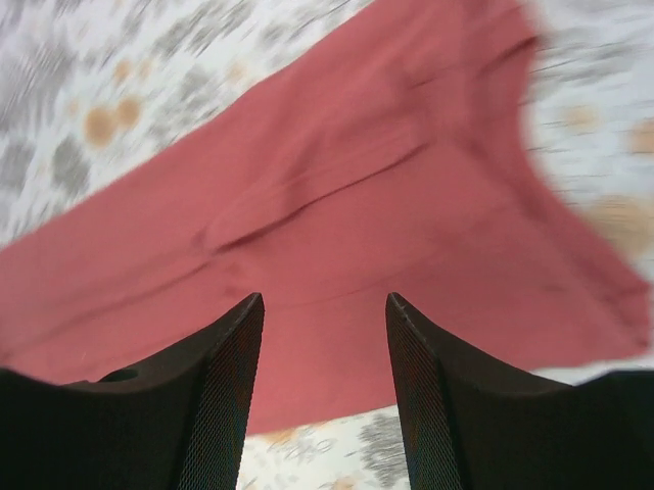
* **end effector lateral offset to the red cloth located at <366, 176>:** 2.8 cm right
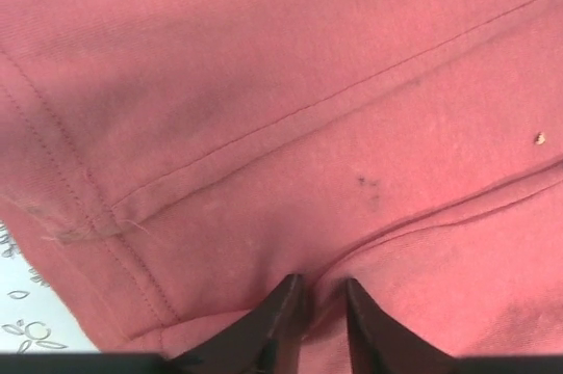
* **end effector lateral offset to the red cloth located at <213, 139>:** 3.4 cm left
